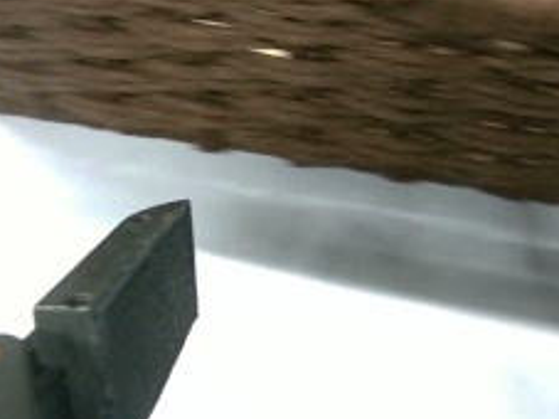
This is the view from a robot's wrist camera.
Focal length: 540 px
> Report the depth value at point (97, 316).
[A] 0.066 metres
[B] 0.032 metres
[A] 0.066 metres
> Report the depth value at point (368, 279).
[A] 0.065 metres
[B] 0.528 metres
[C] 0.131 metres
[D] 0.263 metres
[C] 0.131 metres
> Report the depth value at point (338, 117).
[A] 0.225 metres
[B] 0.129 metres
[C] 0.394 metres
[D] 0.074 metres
[B] 0.129 metres
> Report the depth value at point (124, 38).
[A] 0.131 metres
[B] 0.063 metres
[A] 0.131 metres
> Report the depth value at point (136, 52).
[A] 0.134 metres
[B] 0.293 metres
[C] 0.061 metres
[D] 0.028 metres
[A] 0.134 metres
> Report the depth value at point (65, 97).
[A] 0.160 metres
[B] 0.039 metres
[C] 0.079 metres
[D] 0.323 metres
[A] 0.160 metres
